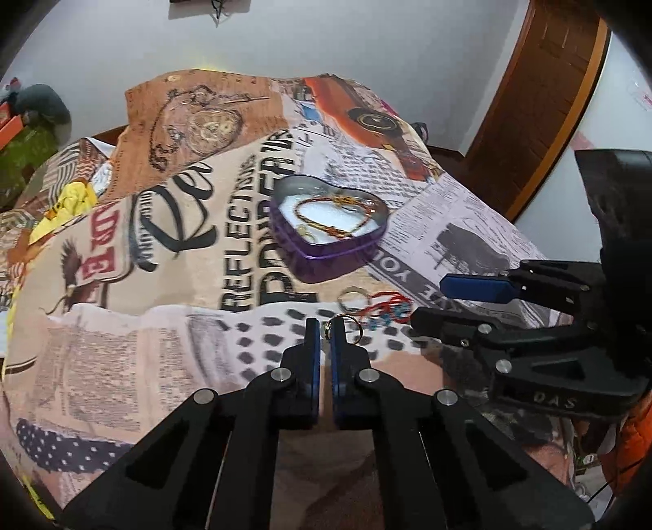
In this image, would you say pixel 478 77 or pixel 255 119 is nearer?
pixel 255 119

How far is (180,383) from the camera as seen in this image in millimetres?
113

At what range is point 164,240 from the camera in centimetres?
19.7

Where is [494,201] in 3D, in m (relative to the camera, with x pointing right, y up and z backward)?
(1.343, 0.488, -1.634)

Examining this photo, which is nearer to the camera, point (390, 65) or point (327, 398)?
point (327, 398)

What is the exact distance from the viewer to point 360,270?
7.67 inches

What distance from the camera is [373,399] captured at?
0.070 metres

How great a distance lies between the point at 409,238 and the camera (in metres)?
0.231

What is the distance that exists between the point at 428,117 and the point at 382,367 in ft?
6.531

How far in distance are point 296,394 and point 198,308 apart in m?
0.108

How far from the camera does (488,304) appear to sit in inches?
7.05

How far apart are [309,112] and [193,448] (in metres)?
0.636

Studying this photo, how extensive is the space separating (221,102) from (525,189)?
127.6 centimetres

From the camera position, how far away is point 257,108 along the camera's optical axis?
1.478 feet

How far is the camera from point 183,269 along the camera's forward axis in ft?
0.587

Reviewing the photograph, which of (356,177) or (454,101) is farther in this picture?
(454,101)

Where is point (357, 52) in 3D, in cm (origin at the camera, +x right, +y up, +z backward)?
(17.6, 120.6, -105.6)

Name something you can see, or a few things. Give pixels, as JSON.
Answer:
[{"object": "plain white wall", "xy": [366, 36]}]
